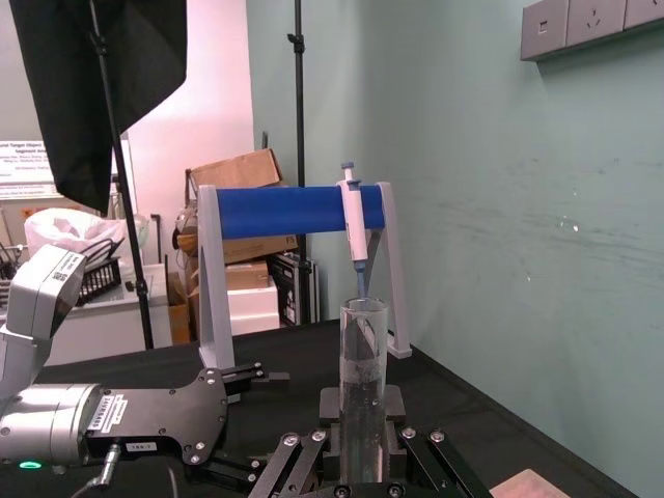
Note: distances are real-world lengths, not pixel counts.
**Question:** how far is it the spot at pixel (303, 386) to the spot at pixel (571, 200)
A rough figure will do. Tell me briefly.
**Answer:** 22in or so.

**Question:** how far is it the spot at pixel (583, 20) to the spot at pixel (4, 250)
A rough figure will do. Tell me briefly.
**Answer:** 69in or so.

**Question:** how far is it the spot at pixel (300, 376) to the spot at pixel (151, 172)
A rough figure will do. Tell me briefly.
**Answer:** 89in or so.

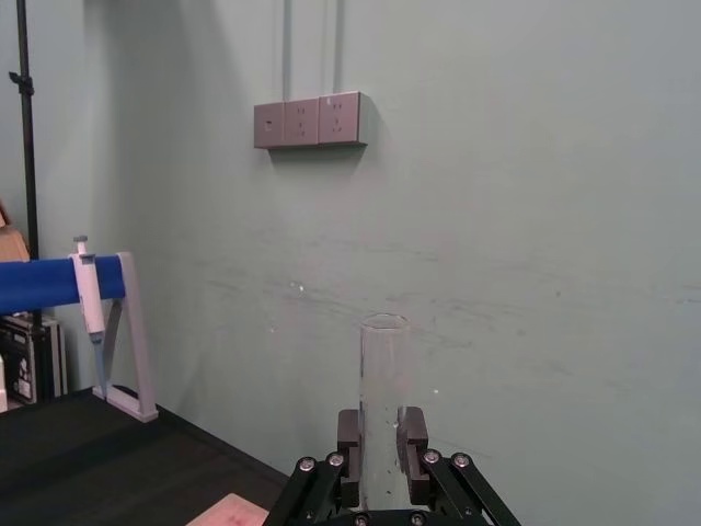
**Question:** how far is it the spot at pixel (54, 174) to the spot at pixel (680, 262)
A rough figure will do. Tell me briefly.
**Answer:** 72in or so.

**Question:** how far is it the spot at pixel (242, 69) to the spot at pixel (602, 183)
A rough figure will do. Tell me briefly.
**Answer:** 30in or so.

**Question:** how far is it the spot at pixel (665, 94) to the spot at pixel (42, 161)
A rough figure will do. Tell me briefly.
**Answer:** 74in or so.

